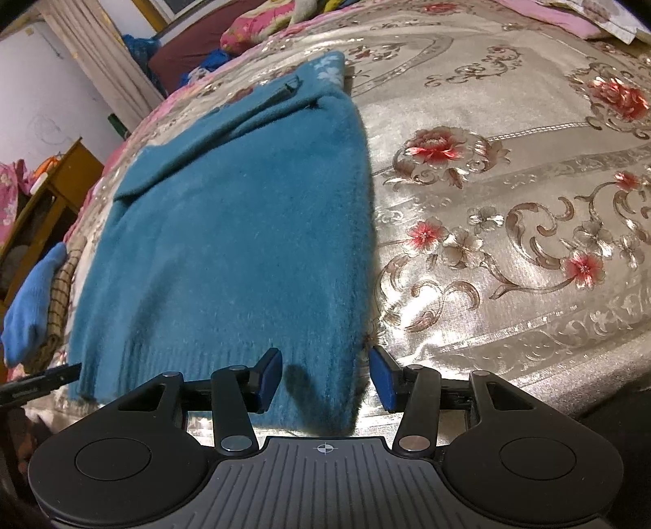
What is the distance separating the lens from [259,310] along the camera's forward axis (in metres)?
0.200

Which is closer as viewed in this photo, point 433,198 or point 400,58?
point 433,198

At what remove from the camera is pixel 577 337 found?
4.61 inches

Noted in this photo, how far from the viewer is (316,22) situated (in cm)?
77.3

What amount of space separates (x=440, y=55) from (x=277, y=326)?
0.407 meters

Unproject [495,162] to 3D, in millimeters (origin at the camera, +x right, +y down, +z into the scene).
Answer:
(130, -91, 195)

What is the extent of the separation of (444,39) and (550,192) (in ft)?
1.259

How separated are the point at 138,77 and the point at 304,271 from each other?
2624 mm

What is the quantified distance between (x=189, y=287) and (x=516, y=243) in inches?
9.81

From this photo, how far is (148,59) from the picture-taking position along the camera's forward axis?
1.651 meters

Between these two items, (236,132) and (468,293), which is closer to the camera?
(468,293)

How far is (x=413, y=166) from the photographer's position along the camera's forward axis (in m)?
0.222

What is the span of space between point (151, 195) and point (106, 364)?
0.806 ft

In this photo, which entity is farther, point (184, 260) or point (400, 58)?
point (400, 58)

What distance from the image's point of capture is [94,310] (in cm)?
31.4

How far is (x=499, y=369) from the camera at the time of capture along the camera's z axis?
0.129 meters

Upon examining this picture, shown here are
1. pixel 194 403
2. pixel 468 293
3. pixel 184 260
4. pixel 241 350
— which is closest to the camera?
pixel 194 403

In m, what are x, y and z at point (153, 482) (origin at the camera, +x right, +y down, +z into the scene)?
(-0.032, 0.037, 0.040)

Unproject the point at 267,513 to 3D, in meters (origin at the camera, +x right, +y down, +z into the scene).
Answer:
(-0.010, 0.038, 0.038)

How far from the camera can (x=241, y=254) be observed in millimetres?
235

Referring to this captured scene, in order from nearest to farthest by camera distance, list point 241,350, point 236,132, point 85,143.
point 241,350
point 236,132
point 85,143

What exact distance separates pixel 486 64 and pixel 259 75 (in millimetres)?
522

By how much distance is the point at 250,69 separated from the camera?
25.84 inches
